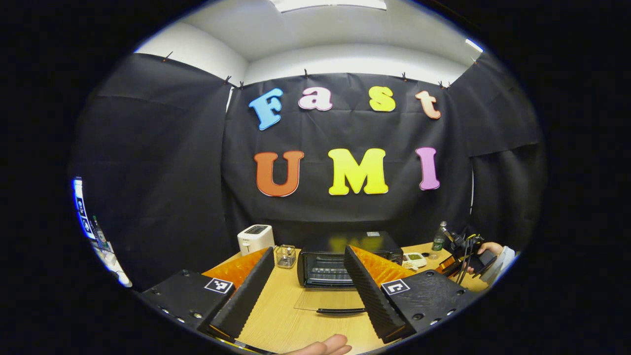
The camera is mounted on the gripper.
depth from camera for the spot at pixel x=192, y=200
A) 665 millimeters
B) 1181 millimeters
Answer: A
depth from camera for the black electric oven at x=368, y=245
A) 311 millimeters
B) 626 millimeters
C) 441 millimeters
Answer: C
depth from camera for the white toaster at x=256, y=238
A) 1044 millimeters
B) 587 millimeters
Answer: B
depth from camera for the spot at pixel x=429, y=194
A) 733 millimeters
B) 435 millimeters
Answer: A
